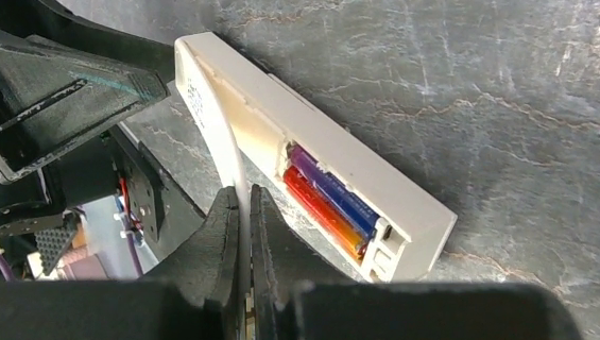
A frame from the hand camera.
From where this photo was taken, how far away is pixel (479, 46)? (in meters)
Somewhere near 0.127 m.

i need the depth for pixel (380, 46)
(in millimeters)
Pixel (380, 46) sits about 153 mm away.

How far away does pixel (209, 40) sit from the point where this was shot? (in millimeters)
Somewhere near 220 mm.

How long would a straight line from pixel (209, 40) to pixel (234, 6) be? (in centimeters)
~2.0 cm

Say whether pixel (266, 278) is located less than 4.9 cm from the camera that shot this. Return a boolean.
false

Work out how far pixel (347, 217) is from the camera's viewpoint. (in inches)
6.0 in, roughly.

